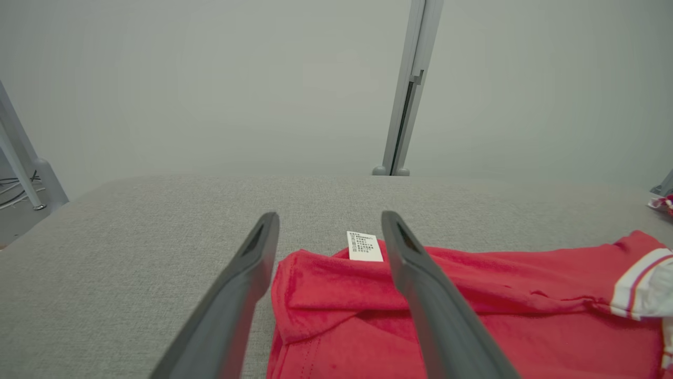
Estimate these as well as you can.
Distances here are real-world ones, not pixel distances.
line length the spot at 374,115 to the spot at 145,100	59 centimetres
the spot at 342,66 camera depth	63 centimetres
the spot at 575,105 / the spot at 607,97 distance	9 centimetres
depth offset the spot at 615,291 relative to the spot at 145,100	-43 centimetres
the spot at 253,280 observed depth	7 centimetres
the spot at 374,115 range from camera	69 centimetres
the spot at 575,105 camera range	70 centimetres
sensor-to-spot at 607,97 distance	69 centimetres
